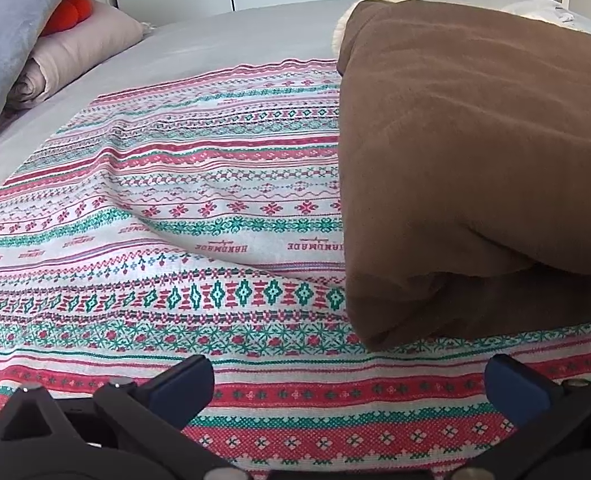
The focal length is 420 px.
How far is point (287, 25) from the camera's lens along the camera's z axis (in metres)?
1.072

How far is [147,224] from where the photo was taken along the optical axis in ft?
1.095

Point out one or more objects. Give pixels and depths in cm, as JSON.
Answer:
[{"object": "striped patterned cotton spread", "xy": [159, 215], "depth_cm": 35.5}]

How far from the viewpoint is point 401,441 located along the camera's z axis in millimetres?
168

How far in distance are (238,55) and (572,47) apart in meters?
0.712

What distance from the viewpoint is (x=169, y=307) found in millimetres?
258

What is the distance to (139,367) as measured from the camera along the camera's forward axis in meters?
0.226

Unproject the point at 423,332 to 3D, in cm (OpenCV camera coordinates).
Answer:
(6.1, 4.4, 19.4)

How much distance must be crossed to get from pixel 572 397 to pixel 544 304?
0.385 feet

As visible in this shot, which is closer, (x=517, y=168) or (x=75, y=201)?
(x=517, y=168)

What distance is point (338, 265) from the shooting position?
0.885 ft

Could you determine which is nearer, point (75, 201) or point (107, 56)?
point (75, 201)

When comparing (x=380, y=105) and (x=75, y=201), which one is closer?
(x=380, y=105)

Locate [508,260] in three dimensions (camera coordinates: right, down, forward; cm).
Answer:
(8.8, 0.8, 16.0)

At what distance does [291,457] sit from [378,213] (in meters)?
0.115

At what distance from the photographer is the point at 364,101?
0.259 metres

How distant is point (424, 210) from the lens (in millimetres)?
164

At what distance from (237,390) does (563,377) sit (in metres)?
0.164
